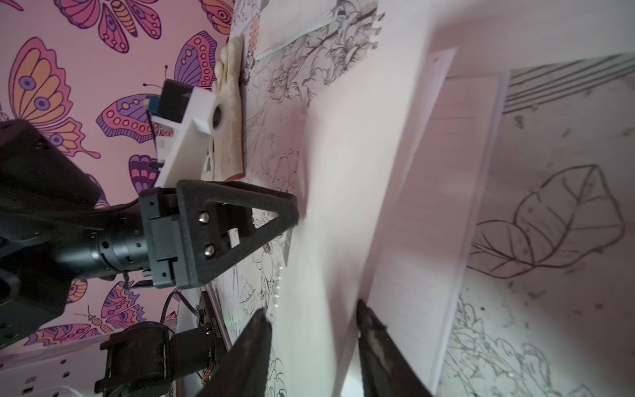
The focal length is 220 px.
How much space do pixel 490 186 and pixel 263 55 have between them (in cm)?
32.2

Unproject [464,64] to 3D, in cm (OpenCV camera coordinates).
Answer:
(8.5, -6.7, 12.3)

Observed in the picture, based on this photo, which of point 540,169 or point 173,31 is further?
point 173,31

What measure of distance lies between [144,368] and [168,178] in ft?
0.996

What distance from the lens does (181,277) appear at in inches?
5.60

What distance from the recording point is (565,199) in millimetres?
92

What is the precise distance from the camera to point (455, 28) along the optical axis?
0.419ft

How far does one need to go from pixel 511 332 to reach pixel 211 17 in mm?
672

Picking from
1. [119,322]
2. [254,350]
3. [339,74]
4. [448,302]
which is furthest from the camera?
[119,322]

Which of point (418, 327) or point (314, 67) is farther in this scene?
point (314, 67)

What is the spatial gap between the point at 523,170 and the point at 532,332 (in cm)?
6.7

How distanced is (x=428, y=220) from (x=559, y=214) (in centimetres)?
5.3

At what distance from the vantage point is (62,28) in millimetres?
391

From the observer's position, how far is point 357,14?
18.9 cm

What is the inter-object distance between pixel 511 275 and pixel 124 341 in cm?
46.2

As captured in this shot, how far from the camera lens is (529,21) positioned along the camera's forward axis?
0.340 feet

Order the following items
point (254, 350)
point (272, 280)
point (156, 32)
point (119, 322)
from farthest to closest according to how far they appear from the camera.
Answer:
point (119, 322)
point (156, 32)
point (272, 280)
point (254, 350)

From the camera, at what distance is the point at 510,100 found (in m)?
0.107

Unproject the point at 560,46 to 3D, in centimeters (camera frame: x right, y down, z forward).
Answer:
(10.7, -5.9, 9.6)

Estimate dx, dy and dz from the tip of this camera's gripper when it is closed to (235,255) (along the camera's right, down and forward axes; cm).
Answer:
(-5.1, -1.3, 5.3)

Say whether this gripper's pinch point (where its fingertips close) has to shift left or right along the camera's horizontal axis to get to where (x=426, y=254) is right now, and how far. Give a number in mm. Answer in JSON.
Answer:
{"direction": "right", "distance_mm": 67}

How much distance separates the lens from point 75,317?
21.50 inches

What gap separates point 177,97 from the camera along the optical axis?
0.178 meters

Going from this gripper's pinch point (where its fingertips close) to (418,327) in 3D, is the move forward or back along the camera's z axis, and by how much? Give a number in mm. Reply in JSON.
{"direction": "forward", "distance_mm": 37}

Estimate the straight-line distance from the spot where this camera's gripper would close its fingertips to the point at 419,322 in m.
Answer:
0.075

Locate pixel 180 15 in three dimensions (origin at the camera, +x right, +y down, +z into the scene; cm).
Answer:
(-27.9, -35.6, 47.4)

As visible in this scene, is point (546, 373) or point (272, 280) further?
point (272, 280)
